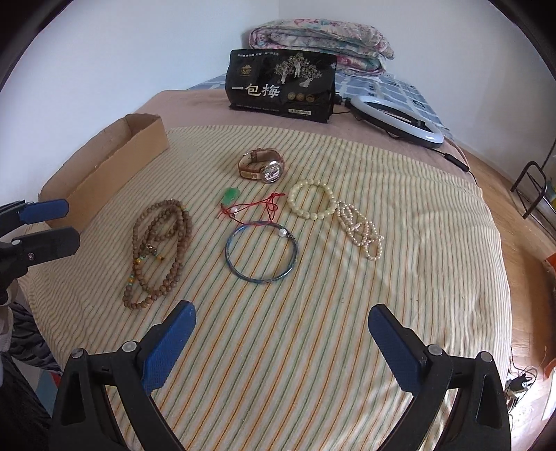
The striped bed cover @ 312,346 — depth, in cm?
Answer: 16 centimetres
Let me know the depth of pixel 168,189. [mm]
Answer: 260 millimetres
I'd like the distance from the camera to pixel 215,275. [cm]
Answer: 19 centimetres
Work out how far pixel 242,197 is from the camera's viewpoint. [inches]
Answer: 10 inches
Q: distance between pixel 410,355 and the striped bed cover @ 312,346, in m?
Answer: 0.11 metres
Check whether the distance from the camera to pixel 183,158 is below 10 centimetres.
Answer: No
